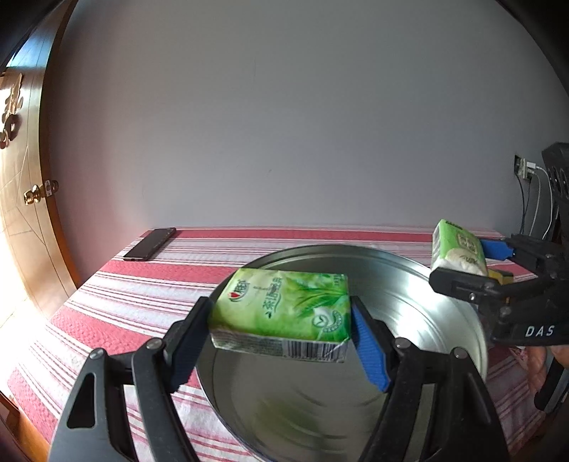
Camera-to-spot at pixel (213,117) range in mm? Approximately 436 millimeters.
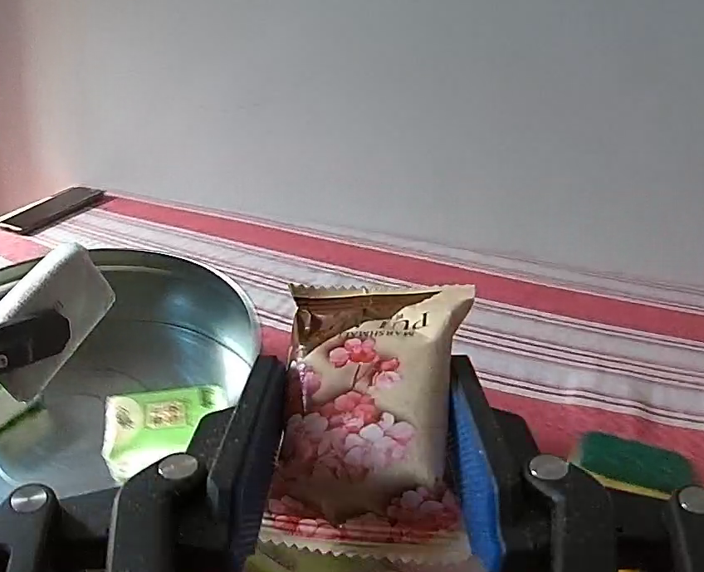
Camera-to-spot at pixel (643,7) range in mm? Approximately 316 millimeters.
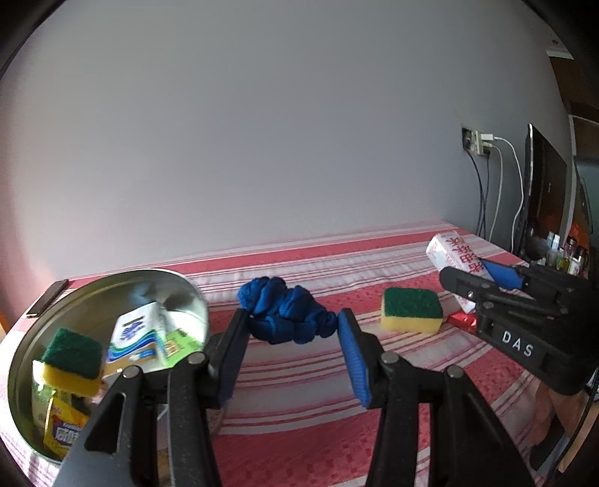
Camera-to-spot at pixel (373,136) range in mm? Approximately 415 millimeters.
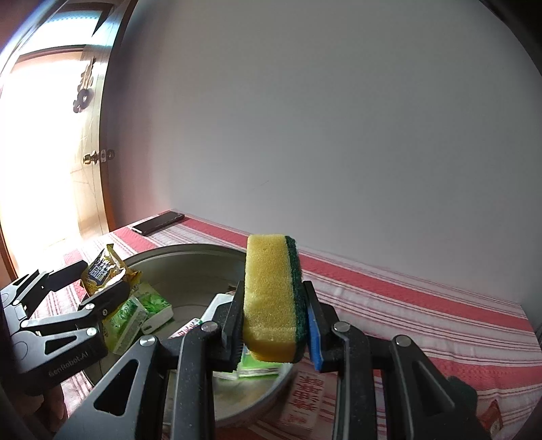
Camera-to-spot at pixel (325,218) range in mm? Approximately 409 millimeters.
